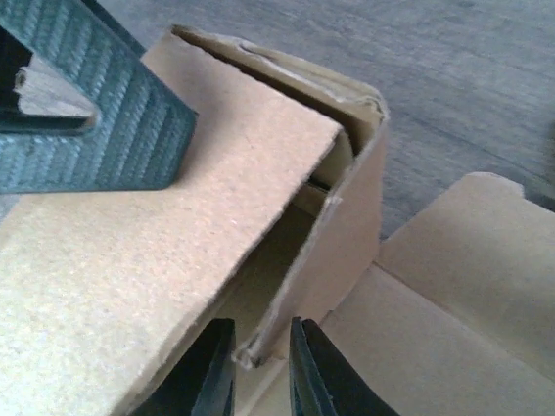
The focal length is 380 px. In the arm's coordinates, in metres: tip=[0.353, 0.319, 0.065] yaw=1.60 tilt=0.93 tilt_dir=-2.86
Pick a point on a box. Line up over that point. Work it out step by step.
Box: pixel (77, 305)
Going straight down, the gripper lands at: (261, 341)
Gap right in the picture ≈ -0.022 m
Gap up in the picture ≈ 0.003 m
Picture right, in the arm's axes = (cos(yaw), sin(yaw)) = (cos(1.60), sin(1.60)) = (-0.029, 1.000)
Picture up, in the arm's axes = (-sin(yaw), cos(yaw)) = (-1.000, -0.029)
Move = gap right · picture right + gap up · picture up = -0.022 · (-0.029, 1.000) + 0.003 · (-1.000, -0.029) = (-0.002, -0.022) m
New position = tip + move = (0.353, 0.319) + (-0.002, -0.022) = (0.351, 0.297) m
Length of the move = √((-0.002)² + (-0.022)²) = 0.022 m
Lined up to begin with (within 0.02 m)? 0.022 ≥ 0.02, so no
